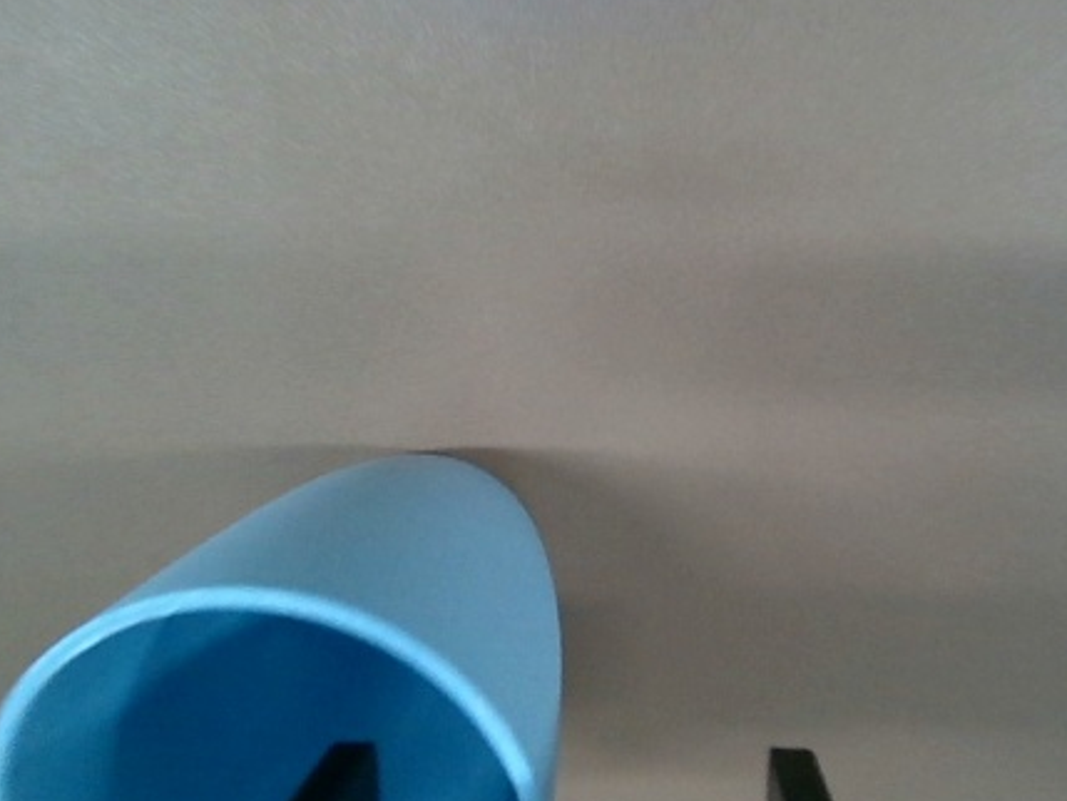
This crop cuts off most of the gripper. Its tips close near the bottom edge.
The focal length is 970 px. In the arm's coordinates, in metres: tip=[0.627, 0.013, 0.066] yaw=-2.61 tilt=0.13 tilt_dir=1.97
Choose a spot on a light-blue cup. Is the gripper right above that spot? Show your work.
Light-blue cup: pixel (379, 610)
Going straight down, the gripper lands at: (599, 619)
Gap right in the image ≈ -0.021 m
Gap up in the image ≈ 0.049 m
Image right, in the arm's axes = (cos(yaw), sin(yaw)) = (cos(-2.61), sin(-2.61)) = (-0.862, -0.507)
Image up, in the arm's axes = (-sin(yaw), cos(yaw)) = (0.507, -0.862)
Move = gap right * image right + gap up * image up = -0.021 * (-0.862, -0.507) + 0.049 * (0.507, -0.862) = (0.043, -0.032) m
New position = tip + move = (0.627, 0.013) + (0.043, -0.032) = (0.670, -0.019) m
Distance to move = sqrt(0.043^2 + (-0.032)^2) = 0.054 m
Lined up (within 0.02 m)? 0.054 >= 0.02, so no
